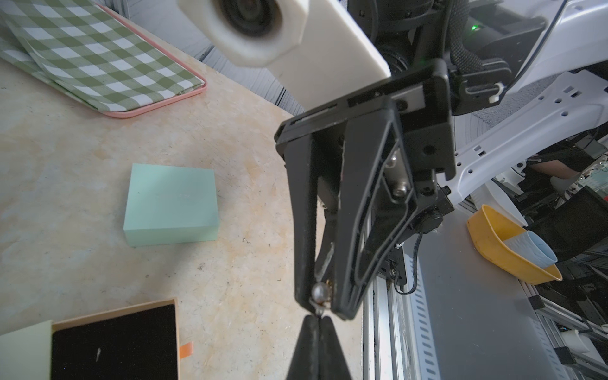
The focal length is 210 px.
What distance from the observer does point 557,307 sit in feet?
1.841

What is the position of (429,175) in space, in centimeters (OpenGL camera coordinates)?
(6.7, 1.4, -12.1)

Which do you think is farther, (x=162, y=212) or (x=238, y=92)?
(x=238, y=92)

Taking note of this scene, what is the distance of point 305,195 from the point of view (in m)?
0.100

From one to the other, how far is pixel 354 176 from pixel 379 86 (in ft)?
0.150

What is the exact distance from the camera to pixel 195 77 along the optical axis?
1.497 feet

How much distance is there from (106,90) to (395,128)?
452mm

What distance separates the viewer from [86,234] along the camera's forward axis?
0.758 ft

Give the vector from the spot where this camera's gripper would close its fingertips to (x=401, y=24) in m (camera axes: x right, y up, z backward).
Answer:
(0.056, 0.154, -0.037)

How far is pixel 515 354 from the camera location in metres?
0.416

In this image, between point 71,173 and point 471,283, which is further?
point 471,283

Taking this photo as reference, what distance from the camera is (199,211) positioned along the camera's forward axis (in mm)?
264

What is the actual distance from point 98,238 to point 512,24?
0.427 m

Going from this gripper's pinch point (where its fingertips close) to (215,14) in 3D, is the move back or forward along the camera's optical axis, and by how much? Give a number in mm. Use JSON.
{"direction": "back", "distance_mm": 25}

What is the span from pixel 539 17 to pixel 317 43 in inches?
8.02

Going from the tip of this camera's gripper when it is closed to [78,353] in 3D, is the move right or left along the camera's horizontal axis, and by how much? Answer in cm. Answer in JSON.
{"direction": "left", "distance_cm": 18.1}

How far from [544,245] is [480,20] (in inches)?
28.52

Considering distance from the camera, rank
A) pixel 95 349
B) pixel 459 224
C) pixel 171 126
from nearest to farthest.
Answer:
pixel 95 349 → pixel 171 126 → pixel 459 224

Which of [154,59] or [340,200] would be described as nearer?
[340,200]

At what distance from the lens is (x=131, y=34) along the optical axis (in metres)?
0.444

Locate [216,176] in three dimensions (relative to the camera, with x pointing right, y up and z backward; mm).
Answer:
(-157, 37, -351)

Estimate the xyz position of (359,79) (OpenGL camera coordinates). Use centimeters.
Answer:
(2.4, 5.6, -10.6)

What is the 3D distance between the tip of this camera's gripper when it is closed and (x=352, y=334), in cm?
24.5

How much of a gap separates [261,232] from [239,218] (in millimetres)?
39

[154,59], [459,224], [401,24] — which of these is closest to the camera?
[401,24]

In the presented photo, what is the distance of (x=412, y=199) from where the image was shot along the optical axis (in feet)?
0.407

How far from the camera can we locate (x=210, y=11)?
6.9 cm
